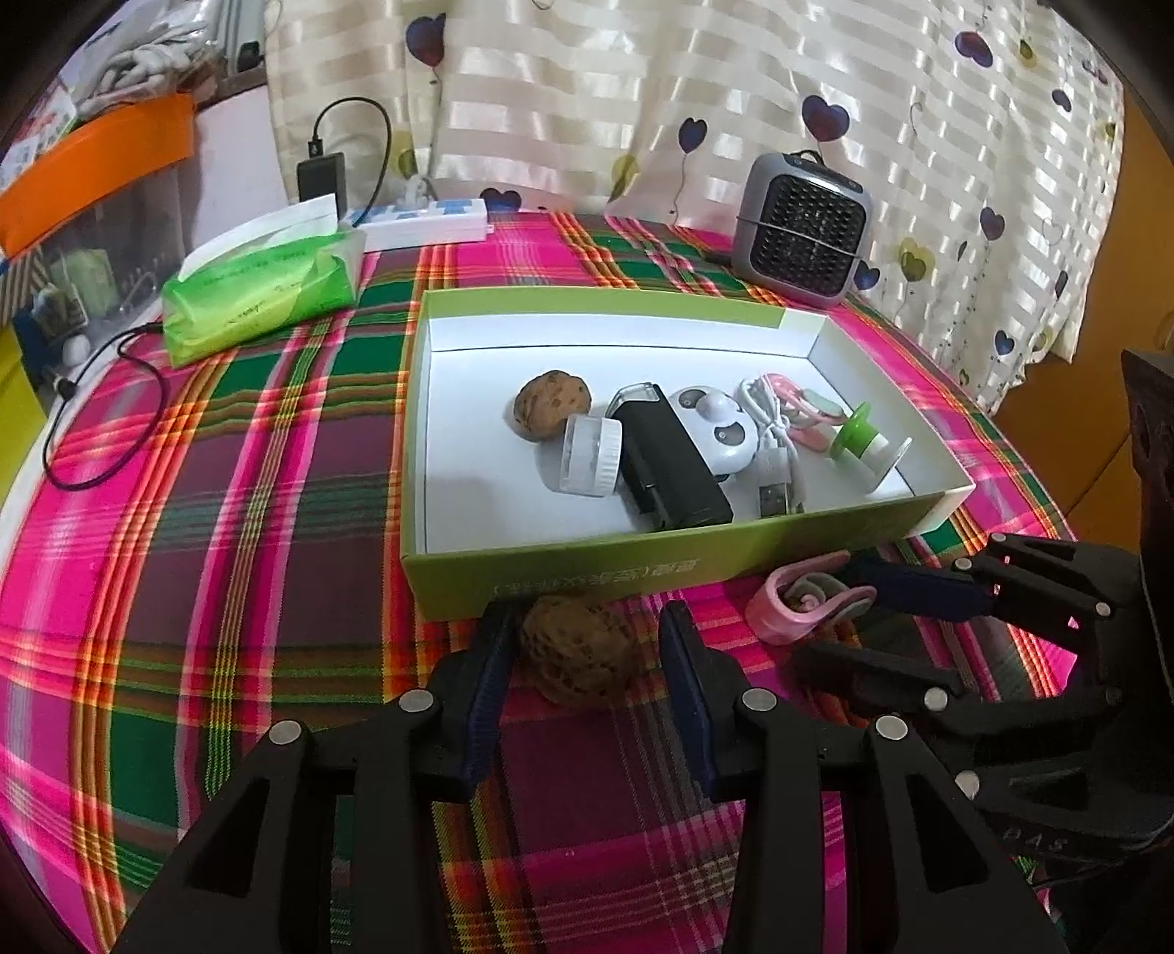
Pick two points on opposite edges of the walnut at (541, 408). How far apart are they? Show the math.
Actual span ≈ 3.0 cm
Opposite edges: (518, 426), (582, 379)
Span in pixels = √((582 − 518)² + (426 − 379)²) = 79 px
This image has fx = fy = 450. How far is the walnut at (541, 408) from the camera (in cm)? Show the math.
Depth = focal length × actual span ÷ span in pixels = 450 × 3.0 ÷ 79 = 17.1 cm
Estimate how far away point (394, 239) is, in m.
0.316
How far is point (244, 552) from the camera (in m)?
0.127
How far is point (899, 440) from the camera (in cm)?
20.4
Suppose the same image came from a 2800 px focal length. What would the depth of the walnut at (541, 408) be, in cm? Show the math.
Depth = focal length × actual span ÷ span in pixels = 2800 × 3.0 ÷ 79 = 106.3 cm
